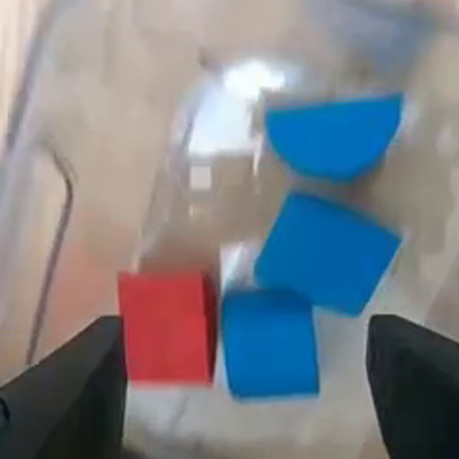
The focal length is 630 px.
Looking at the blue half-round block at <328, 137>, how wide is it?
(1) 2.2 centimetres
(2) 13.4 centimetres
(3) 7.3 centimetres
(4) 4.0 centimetres
1
Longest side of the blue half-round block at <328, 137> — how long?
(1) 5.2 centimetres
(2) 3.4 centimetres
2
